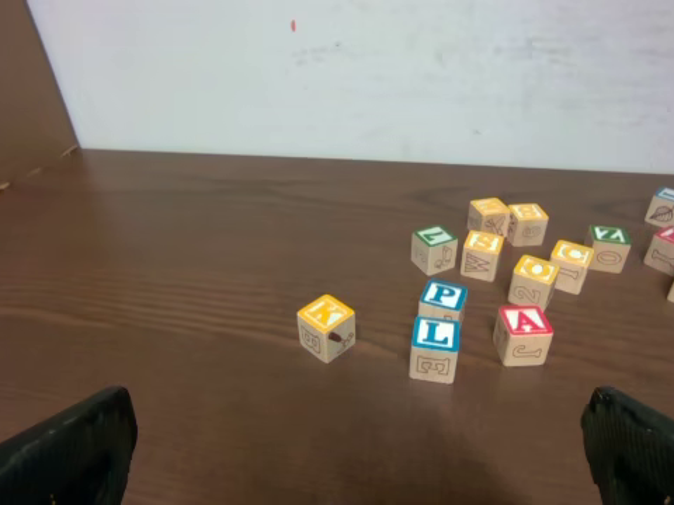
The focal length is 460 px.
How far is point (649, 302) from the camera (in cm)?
36.6
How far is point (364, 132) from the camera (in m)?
0.604
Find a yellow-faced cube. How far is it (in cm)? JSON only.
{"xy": [531, 288], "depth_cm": 35.0}
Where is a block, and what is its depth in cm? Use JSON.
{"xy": [326, 317], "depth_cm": 31.4}
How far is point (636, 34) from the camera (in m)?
0.496
